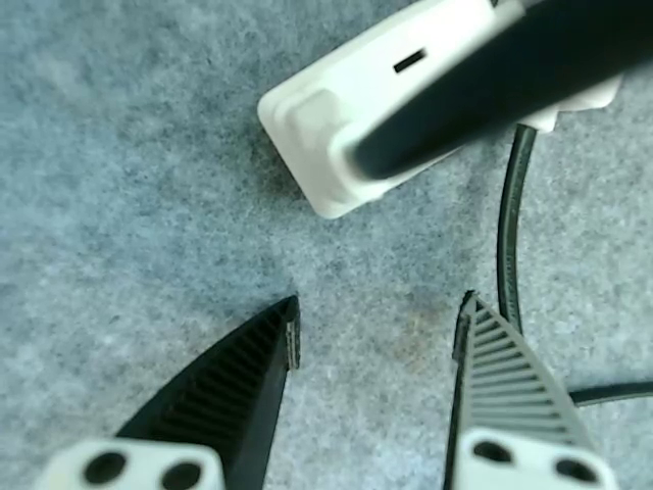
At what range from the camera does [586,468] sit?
0.07 m

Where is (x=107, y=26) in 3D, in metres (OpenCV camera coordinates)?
(-0.046, -0.046, 0.098)

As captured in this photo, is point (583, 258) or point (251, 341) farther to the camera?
point (583, 258)

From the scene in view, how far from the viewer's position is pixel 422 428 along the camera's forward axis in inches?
5.41

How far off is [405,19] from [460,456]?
0.254 ft

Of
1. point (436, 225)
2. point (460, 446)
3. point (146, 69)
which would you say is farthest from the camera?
point (436, 225)

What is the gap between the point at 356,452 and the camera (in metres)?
0.13

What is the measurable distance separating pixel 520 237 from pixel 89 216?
11.2 cm

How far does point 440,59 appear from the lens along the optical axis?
9.0 centimetres

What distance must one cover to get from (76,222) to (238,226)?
1.41 inches

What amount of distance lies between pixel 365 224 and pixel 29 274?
3.15 inches

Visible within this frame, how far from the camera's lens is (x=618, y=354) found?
148 mm

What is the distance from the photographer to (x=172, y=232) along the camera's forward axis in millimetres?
110

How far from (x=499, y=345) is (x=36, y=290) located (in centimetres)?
10.5

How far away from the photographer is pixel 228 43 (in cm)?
10.4

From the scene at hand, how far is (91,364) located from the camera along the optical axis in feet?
0.37

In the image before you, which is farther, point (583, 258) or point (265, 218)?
point (583, 258)

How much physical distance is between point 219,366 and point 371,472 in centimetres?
6.8

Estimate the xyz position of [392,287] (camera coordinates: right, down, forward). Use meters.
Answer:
(0.018, 0.012, 0.125)

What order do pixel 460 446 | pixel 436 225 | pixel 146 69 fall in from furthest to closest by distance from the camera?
pixel 436 225 → pixel 146 69 → pixel 460 446

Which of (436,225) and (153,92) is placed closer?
(153,92)

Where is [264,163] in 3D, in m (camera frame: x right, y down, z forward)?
(-0.015, -0.019, 0.111)

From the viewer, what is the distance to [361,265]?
0.12m
